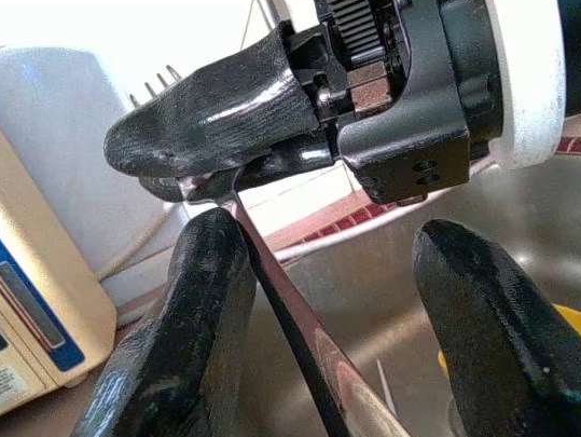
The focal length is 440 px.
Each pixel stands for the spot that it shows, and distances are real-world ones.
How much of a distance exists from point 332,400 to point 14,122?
0.459 m

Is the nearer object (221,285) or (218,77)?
(221,285)

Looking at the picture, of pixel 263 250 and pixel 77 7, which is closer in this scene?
pixel 263 250

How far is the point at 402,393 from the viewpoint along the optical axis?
41.1cm

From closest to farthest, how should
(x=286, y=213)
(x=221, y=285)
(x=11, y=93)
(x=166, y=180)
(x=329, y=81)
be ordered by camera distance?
(x=221, y=285), (x=329, y=81), (x=166, y=180), (x=11, y=93), (x=286, y=213)

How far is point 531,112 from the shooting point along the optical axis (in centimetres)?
8.6

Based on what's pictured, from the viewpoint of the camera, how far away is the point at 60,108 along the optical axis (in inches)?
17.16

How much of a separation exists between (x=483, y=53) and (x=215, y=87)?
63 millimetres

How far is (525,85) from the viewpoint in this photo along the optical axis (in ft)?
0.270

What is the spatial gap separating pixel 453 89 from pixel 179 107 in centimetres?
6.9

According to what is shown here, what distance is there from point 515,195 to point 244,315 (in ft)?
1.501

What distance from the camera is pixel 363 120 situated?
95 mm

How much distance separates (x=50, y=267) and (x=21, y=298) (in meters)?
0.027

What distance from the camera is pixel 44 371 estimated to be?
0.309m

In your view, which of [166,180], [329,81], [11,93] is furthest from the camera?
[11,93]

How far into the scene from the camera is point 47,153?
0.435m

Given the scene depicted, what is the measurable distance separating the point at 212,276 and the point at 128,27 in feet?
1.461

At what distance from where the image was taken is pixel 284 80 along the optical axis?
3.98 inches

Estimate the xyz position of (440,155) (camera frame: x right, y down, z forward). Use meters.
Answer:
(0.034, -0.014, 0.097)

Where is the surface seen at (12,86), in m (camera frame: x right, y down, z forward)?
(-0.262, -0.124, 0.423)

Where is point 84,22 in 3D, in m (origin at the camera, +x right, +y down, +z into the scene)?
(-0.201, -0.192, 0.436)

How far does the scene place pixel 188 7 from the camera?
45.9 cm

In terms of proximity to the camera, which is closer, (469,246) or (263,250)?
(469,246)
